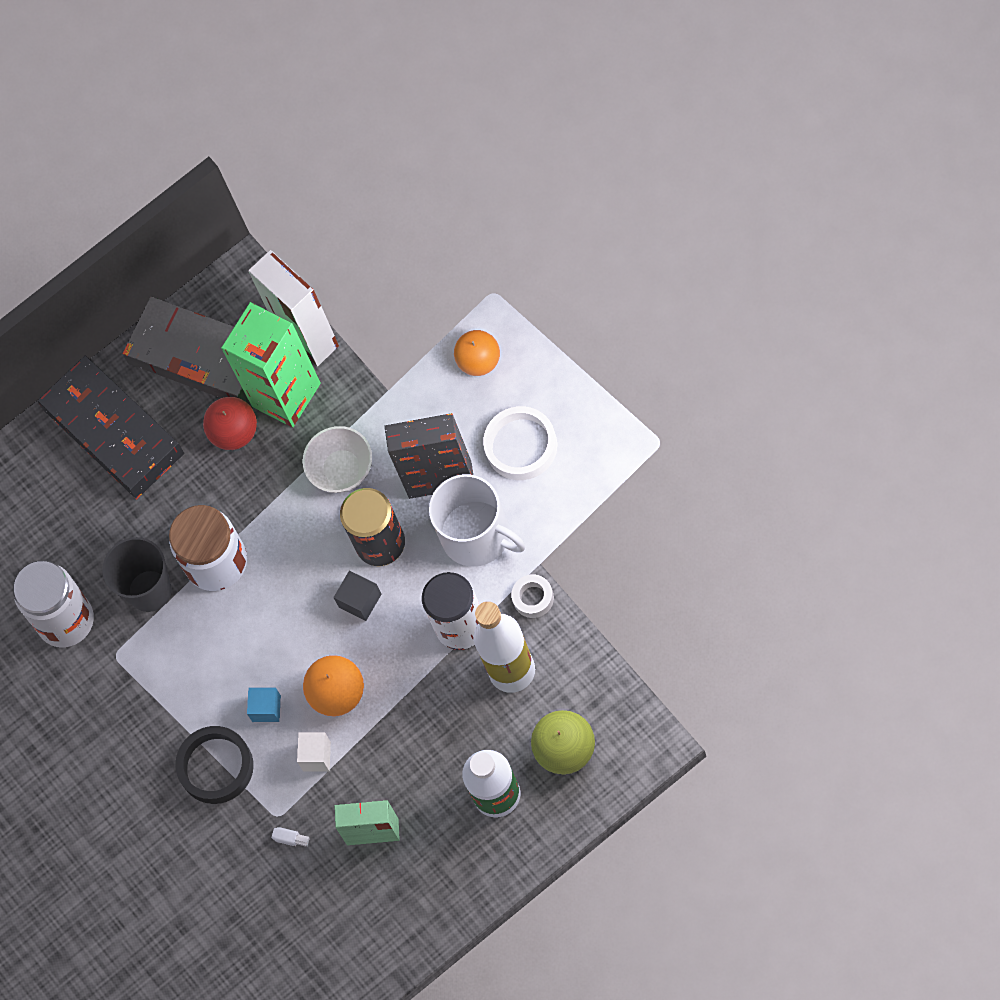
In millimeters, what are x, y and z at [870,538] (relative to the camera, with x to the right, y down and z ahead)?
(566, 59, 5899)

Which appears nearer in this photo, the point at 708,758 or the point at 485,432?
the point at 485,432

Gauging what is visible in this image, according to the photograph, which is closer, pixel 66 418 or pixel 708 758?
pixel 66 418

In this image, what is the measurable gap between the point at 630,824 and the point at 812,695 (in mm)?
338

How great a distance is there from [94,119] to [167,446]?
4.653 feet

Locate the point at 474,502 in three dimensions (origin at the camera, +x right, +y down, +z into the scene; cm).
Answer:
(-3.3, 0.3, 499.4)

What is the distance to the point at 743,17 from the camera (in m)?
6.23

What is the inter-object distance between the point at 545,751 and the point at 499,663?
0.12 metres

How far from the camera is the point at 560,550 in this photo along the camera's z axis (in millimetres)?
5959

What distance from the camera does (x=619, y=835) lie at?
5790mm

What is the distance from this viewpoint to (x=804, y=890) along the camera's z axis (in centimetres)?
572.3

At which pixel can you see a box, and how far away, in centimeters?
(183,349), 508.9 centimeters

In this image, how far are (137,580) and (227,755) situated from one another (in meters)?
0.27

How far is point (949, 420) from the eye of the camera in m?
5.95

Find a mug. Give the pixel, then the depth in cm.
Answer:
[471,521], 498.6 cm

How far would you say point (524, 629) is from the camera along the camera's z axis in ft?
16.17

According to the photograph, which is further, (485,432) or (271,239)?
(271,239)

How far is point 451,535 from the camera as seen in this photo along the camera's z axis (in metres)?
4.98

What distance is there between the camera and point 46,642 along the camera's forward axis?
16.413ft
